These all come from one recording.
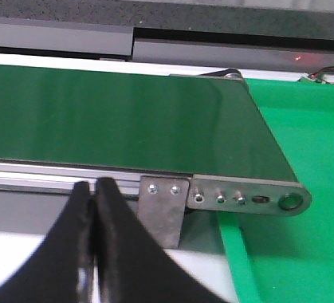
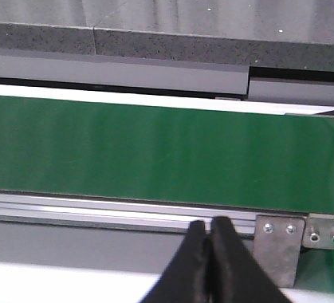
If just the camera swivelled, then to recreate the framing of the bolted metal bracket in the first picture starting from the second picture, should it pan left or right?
right
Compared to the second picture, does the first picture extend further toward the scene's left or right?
right
